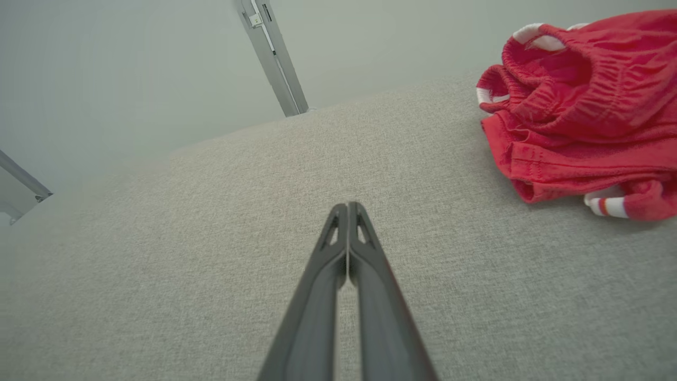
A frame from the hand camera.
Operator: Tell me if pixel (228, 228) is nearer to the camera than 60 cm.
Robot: yes
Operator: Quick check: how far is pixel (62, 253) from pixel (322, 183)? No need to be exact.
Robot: roughly 32 cm
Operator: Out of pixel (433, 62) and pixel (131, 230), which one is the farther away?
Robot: pixel (433, 62)
